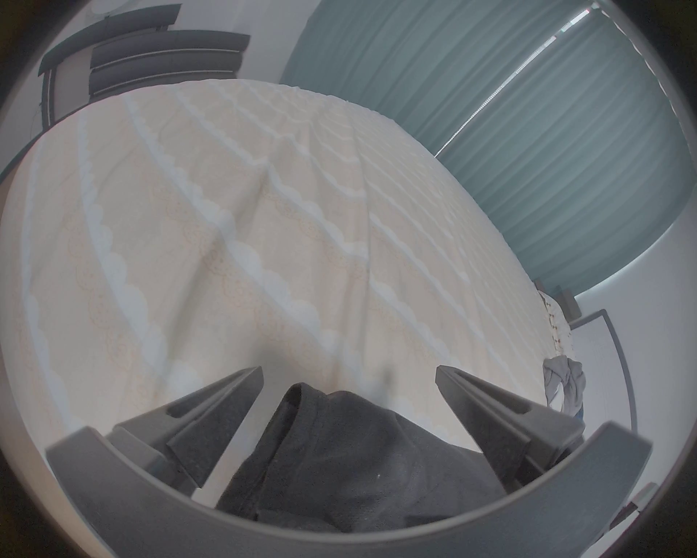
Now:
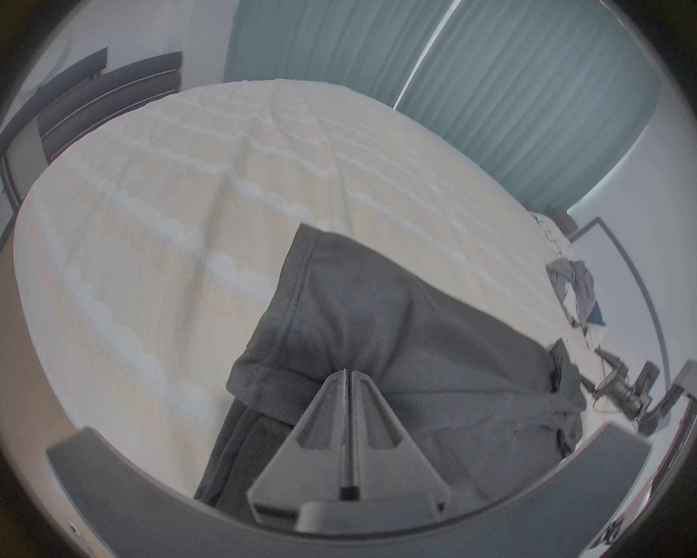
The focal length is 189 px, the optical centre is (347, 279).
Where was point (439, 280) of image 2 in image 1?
[440, 416]
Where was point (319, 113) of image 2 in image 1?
[363, 151]
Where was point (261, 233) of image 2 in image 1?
[245, 348]
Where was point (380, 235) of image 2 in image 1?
[394, 359]
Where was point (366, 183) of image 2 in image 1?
[394, 271]
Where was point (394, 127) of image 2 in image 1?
[434, 182]
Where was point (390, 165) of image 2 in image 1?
[424, 241]
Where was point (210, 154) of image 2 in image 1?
[214, 182]
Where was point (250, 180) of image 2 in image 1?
[250, 244]
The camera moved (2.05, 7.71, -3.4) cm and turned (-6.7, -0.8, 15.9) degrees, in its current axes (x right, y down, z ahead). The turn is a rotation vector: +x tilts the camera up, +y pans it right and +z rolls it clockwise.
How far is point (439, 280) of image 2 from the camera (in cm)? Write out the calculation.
Match in image 1: (440, 416)
Lens distortion: too large to triangulate
Depth ≈ 17.9 cm
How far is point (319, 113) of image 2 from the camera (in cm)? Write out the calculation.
Match in image 1: (363, 151)
Lens distortion: too large to triangulate
Depth ≈ 32.4 cm
